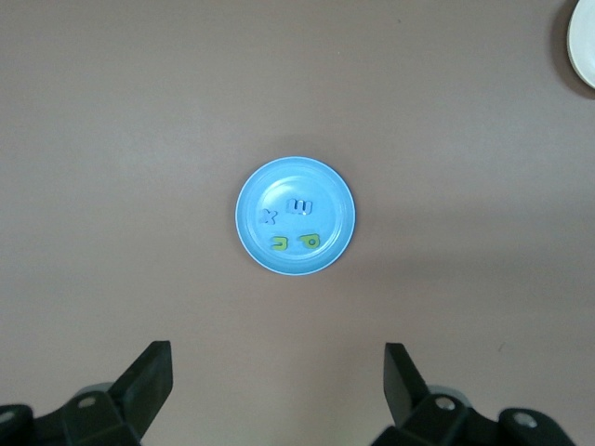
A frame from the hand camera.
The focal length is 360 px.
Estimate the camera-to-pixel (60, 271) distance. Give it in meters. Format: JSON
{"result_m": 0.635}
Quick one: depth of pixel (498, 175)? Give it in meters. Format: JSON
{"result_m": 0.620}
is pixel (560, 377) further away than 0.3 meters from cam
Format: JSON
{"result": true}
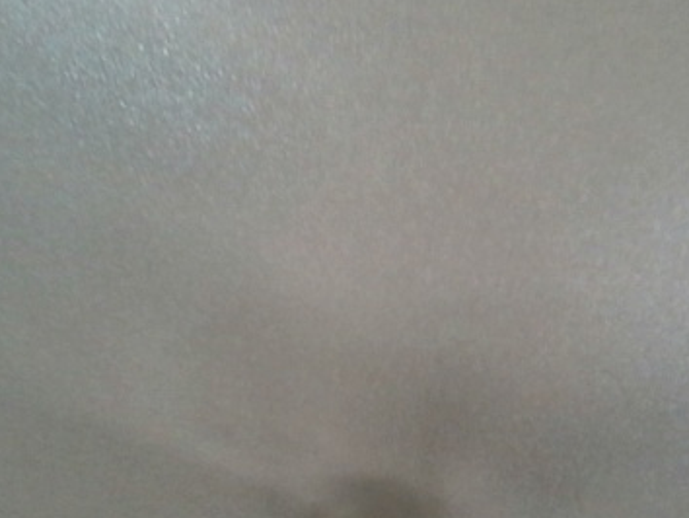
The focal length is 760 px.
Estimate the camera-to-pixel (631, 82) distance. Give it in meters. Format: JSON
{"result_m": 0.143}
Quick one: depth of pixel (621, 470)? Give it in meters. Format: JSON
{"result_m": 0.146}
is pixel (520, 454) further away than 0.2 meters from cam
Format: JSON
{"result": false}
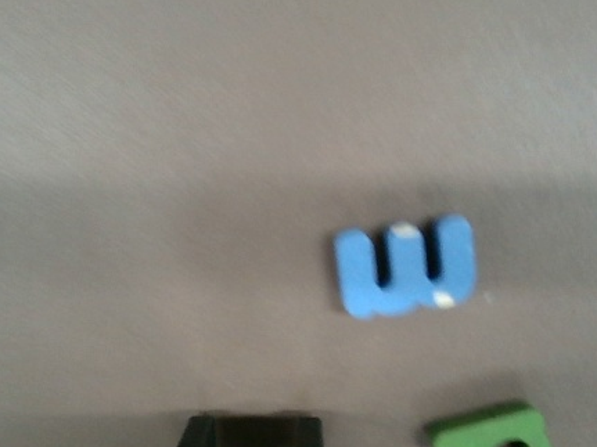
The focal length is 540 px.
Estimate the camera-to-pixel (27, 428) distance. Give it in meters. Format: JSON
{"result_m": 0.153}
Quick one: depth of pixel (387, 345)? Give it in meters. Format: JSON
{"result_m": 0.154}
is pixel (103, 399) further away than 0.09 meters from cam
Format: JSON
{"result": true}
